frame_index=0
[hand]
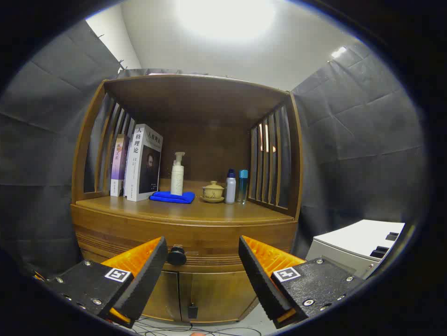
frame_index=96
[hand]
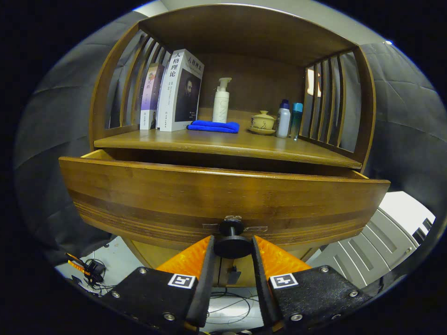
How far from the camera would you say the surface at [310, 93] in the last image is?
421mm.

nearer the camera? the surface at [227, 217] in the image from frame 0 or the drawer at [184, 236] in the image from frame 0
The drawer at [184, 236] in the image from frame 0.

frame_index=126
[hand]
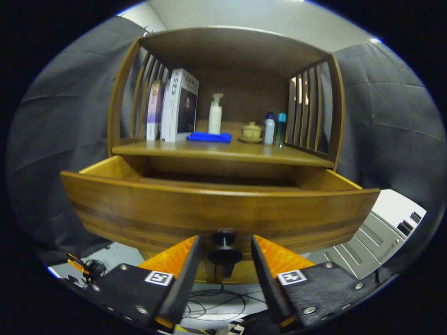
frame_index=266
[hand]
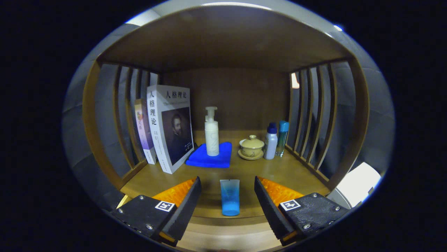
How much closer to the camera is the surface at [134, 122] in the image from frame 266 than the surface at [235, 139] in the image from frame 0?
441mm.

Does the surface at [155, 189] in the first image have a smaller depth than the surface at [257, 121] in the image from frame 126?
Yes.

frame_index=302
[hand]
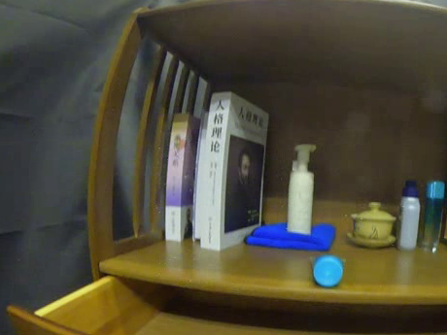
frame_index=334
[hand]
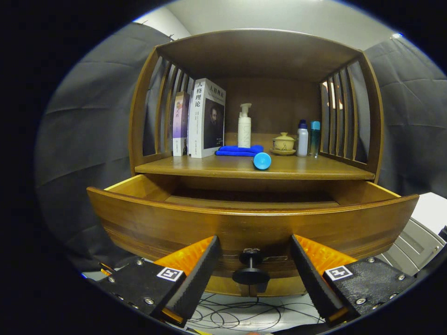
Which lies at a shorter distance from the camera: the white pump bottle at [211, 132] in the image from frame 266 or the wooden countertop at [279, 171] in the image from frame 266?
The wooden countertop.

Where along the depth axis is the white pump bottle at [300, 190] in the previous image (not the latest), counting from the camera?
548mm.

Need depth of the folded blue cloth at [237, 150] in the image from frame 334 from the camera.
460mm.

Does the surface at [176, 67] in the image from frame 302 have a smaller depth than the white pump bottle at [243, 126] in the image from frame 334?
No.

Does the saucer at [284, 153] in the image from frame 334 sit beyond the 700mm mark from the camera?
No.

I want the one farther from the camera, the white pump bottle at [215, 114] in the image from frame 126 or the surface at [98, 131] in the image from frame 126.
The surface at [98, 131] in the image from frame 126.

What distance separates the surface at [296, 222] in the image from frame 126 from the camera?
159mm.

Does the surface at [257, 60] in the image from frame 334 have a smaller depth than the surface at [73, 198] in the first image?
No.

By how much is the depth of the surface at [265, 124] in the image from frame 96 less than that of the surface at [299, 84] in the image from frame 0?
772mm.

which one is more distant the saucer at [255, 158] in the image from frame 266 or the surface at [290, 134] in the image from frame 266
The surface at [290, 134] in the image from frame 266.

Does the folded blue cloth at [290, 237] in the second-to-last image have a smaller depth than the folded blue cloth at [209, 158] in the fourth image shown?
No.

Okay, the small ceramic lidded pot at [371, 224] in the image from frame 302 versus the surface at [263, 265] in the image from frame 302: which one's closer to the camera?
The surface at [263, 265] in the image from frame 302.

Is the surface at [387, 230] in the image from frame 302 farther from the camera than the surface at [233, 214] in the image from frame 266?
Yes.

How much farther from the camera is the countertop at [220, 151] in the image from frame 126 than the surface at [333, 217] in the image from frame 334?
210mm.

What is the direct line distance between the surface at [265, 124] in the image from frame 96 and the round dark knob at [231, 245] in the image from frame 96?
396mm.

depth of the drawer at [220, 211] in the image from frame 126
152mm.

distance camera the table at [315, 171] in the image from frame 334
254mm.

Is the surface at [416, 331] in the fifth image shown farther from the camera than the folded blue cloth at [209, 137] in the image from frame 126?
No.

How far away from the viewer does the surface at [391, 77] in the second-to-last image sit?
534mm.

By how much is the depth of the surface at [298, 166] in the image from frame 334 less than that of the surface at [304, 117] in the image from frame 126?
153mm.

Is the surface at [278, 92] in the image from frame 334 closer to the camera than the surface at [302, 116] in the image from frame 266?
No.

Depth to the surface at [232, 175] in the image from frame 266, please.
291mm.

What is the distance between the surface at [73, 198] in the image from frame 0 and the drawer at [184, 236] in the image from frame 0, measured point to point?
282mm.

